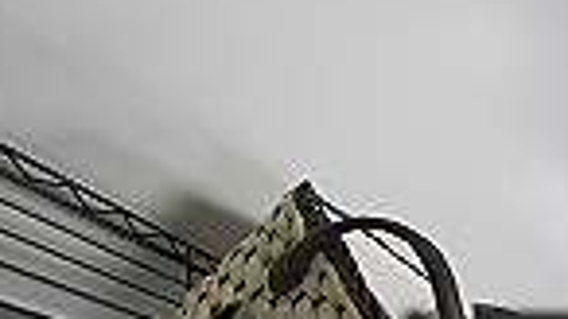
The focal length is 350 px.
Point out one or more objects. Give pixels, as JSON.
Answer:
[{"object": "loop handle", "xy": [383, 239]}]

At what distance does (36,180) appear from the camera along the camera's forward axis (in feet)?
1.298

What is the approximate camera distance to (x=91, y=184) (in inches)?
16.65

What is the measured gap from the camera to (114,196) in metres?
0.437

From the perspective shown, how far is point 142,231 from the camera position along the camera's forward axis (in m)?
0.464

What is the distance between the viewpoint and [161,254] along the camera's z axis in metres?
0.482

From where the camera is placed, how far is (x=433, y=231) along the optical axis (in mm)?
622

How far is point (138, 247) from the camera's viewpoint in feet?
1.534

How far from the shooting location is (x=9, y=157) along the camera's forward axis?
374mm
